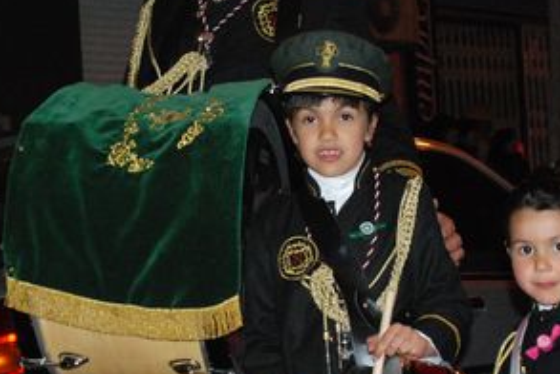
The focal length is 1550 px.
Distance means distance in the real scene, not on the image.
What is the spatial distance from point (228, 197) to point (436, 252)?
0.50 metres

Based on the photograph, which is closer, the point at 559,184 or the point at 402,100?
the point at 559,184

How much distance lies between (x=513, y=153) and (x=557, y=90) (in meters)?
1.60

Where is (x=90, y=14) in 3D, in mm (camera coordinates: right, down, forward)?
(-1749, -1599, 14277)

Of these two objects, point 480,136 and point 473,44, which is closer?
point 480,136

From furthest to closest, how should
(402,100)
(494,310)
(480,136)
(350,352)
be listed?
(402,100)
(480,136)
(494,310)
(350,352)

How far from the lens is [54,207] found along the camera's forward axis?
3.51m

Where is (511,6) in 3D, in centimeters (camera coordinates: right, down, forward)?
(289, -226, 1945)

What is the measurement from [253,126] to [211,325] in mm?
469

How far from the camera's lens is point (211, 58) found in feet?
12.6

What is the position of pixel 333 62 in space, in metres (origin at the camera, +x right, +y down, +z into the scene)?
(0.12, -0.28, 3.44)

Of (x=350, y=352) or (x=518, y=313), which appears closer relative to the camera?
(x=350, y=352)

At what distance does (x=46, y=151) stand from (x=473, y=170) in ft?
11.9

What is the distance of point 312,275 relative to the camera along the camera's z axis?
134 inches

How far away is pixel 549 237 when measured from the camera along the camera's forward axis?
3676 mm

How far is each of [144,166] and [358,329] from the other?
59cm

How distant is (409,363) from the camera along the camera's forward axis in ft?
10.5

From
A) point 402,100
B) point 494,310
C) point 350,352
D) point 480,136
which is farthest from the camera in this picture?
point 402,100

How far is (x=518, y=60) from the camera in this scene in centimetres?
1966

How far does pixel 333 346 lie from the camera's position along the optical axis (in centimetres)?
341

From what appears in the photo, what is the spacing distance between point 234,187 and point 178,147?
16 cm

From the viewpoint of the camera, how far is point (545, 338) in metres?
3.68

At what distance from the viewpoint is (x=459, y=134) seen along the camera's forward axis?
13957 millimetres
